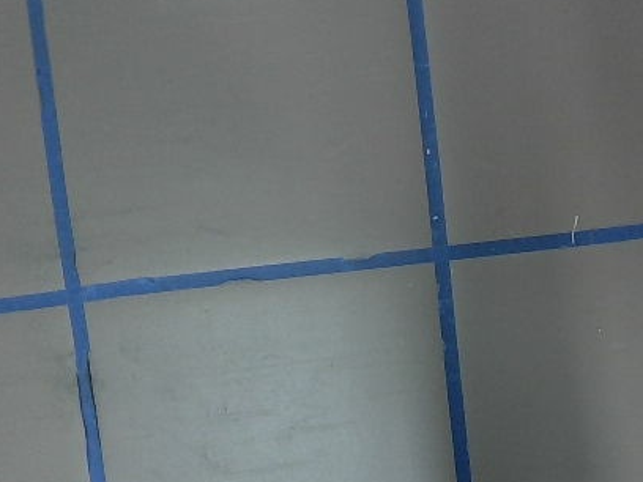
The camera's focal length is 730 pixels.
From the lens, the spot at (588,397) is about 45.9 cm away.
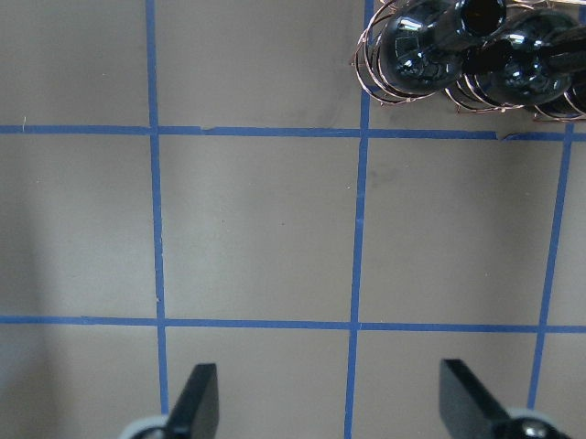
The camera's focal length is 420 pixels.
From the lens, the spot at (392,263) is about 52.0 cm away.
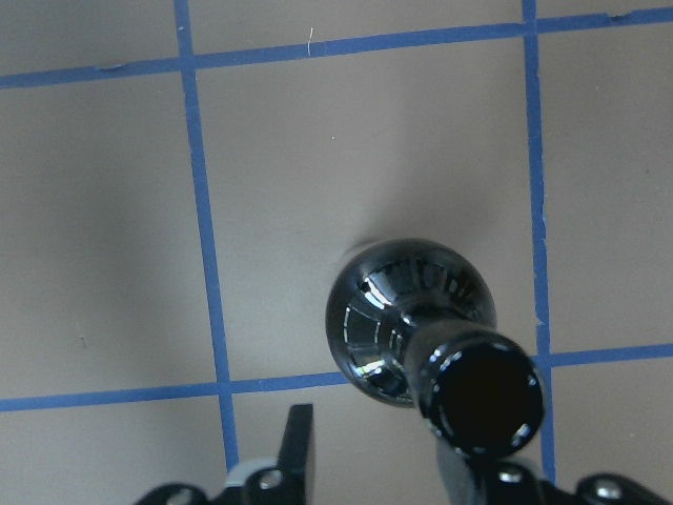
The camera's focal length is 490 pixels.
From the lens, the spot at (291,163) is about 35.0 cm away.
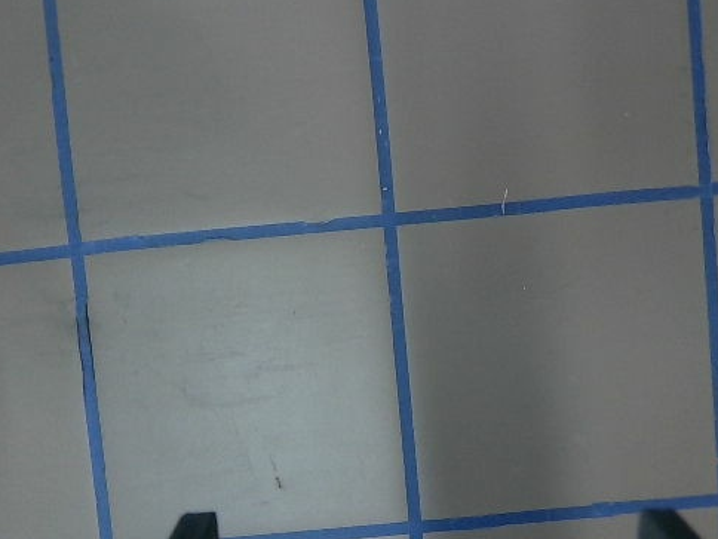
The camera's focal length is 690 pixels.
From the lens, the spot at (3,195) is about 53.0 cm away.
